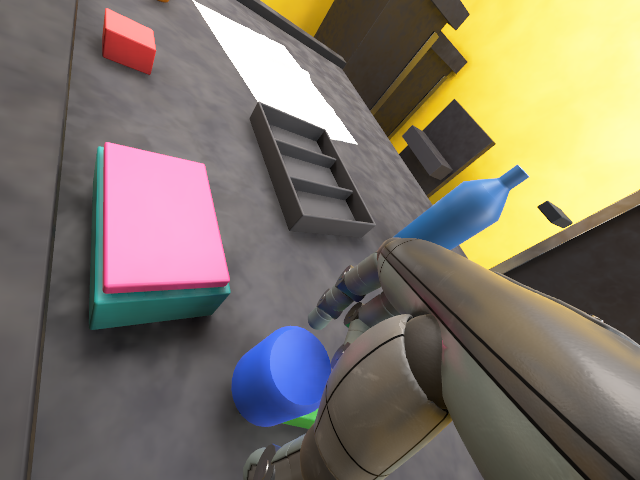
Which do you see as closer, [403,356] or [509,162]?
[403,356]

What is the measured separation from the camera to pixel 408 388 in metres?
0.08

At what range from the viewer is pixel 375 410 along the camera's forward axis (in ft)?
0.26

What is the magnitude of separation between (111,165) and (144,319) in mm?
111

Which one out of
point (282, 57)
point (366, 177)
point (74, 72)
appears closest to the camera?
point (74, 72)

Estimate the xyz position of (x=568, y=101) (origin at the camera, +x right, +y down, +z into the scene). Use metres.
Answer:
(1.471, -0.820, 1.667)

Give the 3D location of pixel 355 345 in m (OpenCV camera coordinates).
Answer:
(0.012, 0.035, 0.094)

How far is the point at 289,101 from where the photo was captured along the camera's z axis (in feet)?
1.90

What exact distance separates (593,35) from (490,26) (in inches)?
25.27

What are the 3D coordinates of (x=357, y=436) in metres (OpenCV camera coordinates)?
(0.011, 0.058, 0.083)

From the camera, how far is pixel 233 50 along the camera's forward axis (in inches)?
22.05

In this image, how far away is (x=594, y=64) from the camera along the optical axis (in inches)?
62.63

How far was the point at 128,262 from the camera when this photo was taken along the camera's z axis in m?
0.17

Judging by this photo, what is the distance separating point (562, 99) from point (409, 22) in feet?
3.37

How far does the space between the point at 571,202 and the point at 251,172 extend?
78.82 inches

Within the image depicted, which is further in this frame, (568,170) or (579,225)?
(568,170)

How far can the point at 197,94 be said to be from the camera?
1.321 ft

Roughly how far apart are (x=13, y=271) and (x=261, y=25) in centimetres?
85.6

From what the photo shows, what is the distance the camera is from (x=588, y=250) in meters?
0.73

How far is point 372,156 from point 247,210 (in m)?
0.45

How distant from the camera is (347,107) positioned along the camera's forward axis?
2.611 ft

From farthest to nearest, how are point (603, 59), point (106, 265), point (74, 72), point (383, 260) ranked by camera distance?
point (603, 59), point (74, 72), point (106, 265), point (383, 260)

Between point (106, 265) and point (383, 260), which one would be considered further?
point (106, 265)
